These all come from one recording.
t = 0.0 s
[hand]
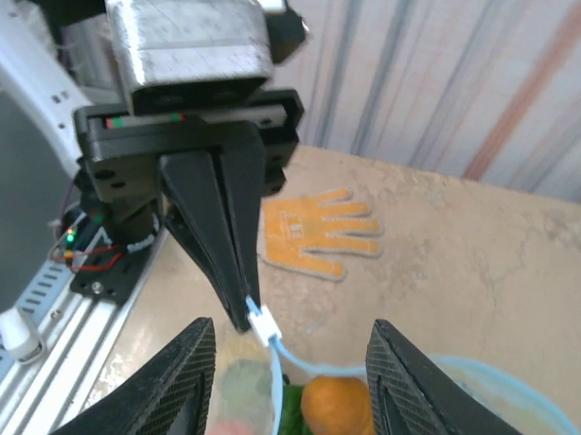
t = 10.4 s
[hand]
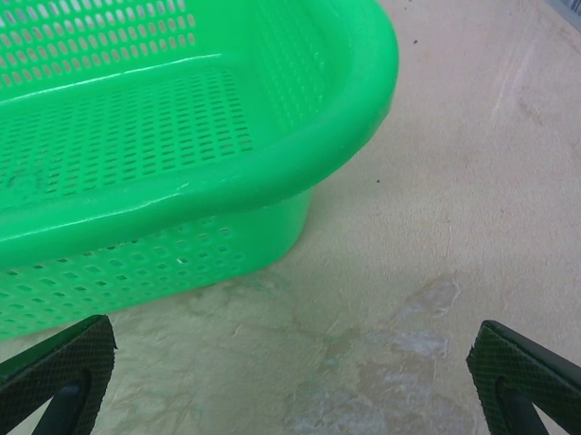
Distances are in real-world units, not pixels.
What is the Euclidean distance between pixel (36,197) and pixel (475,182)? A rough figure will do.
10 inches

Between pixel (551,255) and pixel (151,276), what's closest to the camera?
Pixel (151,276)

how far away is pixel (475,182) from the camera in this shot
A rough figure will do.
8 inches

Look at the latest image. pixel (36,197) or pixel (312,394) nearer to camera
Pixel (312,394)

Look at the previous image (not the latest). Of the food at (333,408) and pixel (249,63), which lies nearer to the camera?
Pixel (249,63)

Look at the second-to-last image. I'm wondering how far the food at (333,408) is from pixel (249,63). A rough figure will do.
11 inches

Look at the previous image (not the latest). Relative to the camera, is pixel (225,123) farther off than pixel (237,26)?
Yes

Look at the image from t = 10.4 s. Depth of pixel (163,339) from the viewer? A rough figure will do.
6 inches

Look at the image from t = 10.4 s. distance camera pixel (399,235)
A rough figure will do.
7 inches

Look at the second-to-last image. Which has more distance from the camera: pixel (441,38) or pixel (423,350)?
Pixel (441,38)

